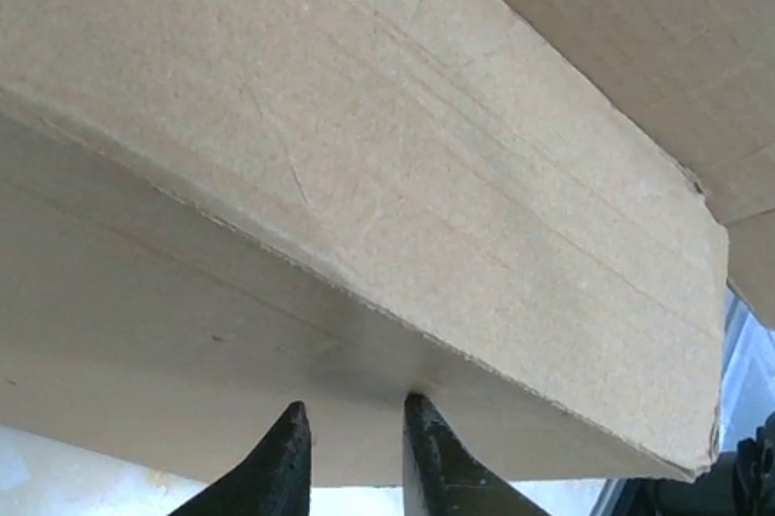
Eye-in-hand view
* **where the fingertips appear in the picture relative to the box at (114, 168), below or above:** below
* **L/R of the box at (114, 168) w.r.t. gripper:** left
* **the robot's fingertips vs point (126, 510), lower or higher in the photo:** higher
